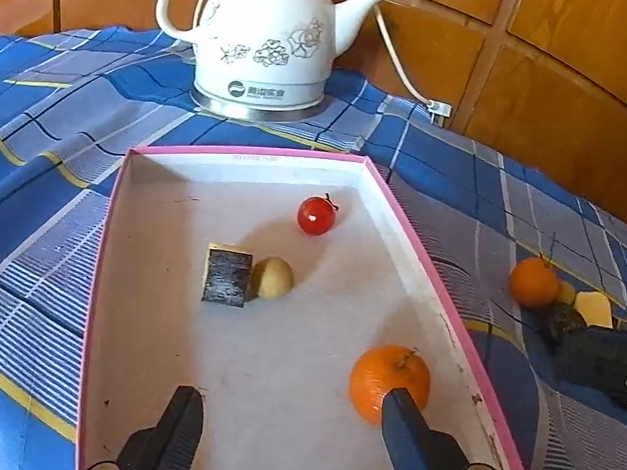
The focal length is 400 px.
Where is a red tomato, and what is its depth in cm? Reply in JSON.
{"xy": [317, 216], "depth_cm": 25.7}
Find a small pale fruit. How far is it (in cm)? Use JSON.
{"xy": [269, 278], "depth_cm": 21.1}
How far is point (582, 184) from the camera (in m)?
0.475
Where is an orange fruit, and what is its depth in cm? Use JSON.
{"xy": [382, 369], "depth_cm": 16.9}
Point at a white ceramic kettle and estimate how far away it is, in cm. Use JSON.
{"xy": [269, 34], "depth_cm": 31.7}
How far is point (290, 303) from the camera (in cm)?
22.7
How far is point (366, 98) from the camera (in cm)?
49.4
